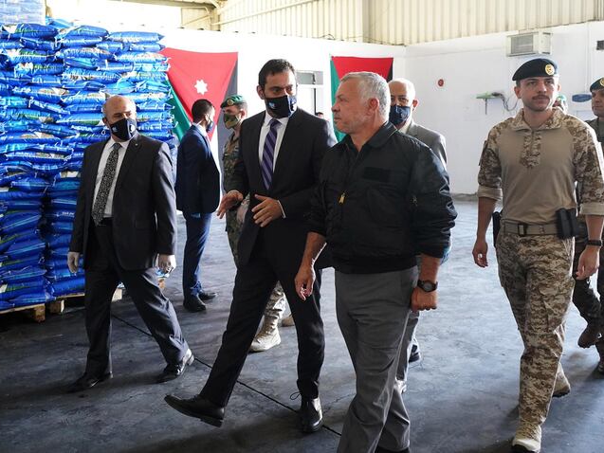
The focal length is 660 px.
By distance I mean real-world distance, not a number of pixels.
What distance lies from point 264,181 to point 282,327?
207cm

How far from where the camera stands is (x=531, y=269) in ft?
10.3

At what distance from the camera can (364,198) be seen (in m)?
2.54

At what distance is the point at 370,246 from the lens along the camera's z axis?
253 cm

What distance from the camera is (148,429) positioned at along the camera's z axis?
3.32 m

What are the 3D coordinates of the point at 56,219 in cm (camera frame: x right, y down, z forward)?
(-200, -6, 533)

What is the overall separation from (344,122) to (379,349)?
88 cm

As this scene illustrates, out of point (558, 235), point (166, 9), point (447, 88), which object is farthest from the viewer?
point (166, 9)

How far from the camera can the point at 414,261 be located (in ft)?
8.72

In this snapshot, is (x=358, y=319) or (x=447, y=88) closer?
(x=358, y=319)

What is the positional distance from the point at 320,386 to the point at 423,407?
0.63 metres

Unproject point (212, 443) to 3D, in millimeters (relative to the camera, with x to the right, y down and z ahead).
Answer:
(-429, 1041, 3174)

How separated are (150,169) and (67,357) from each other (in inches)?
60.0

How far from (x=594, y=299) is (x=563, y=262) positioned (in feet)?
4.87

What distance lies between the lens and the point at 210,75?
11.3 m

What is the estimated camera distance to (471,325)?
5.11 m

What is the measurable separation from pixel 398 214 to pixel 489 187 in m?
1.09

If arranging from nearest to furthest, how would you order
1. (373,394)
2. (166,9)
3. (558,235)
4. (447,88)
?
(373,394) < (558,235) < (447,88) < (166,9)

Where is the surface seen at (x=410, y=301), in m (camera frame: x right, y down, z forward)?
(0.42, 0.29, 2.61)

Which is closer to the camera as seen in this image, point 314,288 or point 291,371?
point 314,288

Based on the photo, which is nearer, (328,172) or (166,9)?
(328,172)

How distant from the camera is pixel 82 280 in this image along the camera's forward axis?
5.55m

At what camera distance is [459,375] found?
406 centimetres
